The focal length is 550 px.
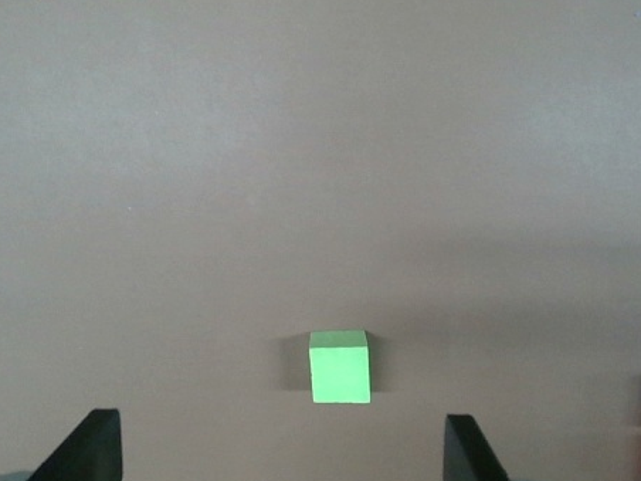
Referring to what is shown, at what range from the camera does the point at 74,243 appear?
606mm

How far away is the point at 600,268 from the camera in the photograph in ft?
2.004

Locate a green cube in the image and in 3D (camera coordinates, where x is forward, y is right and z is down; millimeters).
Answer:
(341, 368), at (562, 21, 130)

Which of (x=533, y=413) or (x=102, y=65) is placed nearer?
(x=102, y=65)

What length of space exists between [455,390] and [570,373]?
133mm

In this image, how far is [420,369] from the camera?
62.5 centimetres

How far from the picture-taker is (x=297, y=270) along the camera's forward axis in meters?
0.610

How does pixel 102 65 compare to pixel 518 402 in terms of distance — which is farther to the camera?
pixel 518 402

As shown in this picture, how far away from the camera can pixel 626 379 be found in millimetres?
628

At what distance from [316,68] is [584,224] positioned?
339 mm

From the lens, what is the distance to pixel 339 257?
0.608 m

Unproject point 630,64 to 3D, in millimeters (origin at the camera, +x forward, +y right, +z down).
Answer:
(582, 331, -188)

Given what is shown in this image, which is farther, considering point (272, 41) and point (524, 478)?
point (524, 478)

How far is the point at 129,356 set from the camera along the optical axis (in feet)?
2.045

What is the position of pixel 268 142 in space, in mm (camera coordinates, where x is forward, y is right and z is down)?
(592, -56, -106)

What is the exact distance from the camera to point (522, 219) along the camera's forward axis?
1.978ft

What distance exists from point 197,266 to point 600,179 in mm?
452
